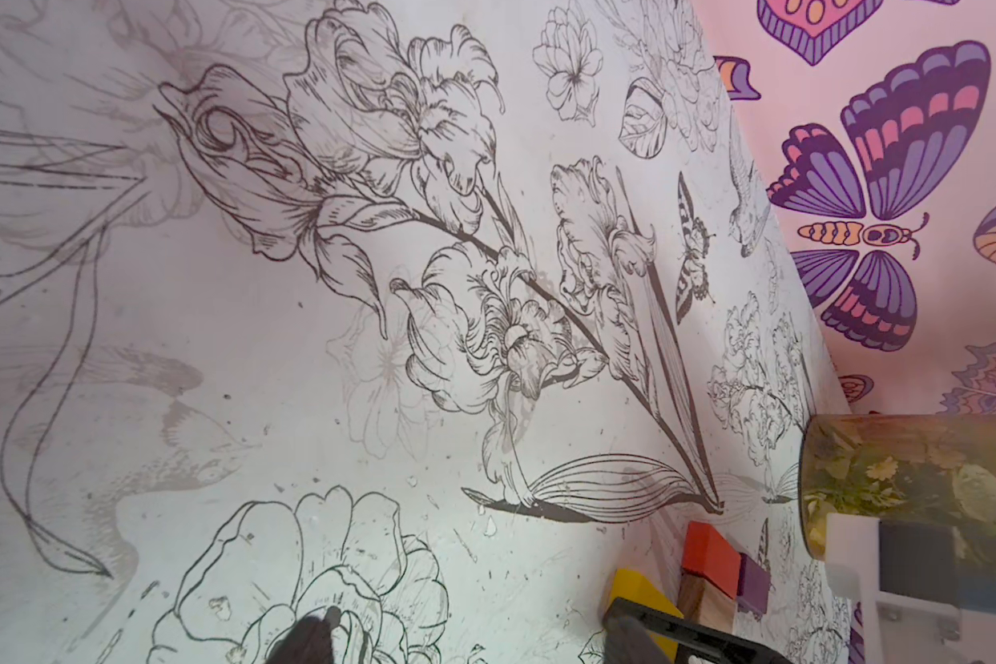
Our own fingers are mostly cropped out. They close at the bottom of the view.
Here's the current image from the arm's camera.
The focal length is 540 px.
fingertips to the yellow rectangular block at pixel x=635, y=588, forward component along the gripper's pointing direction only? approximately 14.1 cm
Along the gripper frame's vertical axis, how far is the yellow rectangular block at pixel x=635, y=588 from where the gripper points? 15.2 cm down
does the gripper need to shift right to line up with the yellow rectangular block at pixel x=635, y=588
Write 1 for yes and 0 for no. 1
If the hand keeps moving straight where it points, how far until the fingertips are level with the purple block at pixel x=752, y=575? approximately 22.1 cm
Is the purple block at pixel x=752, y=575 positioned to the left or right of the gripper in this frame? right
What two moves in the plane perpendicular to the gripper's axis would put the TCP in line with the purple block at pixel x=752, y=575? 20.7 cm right, 23.5 cm down
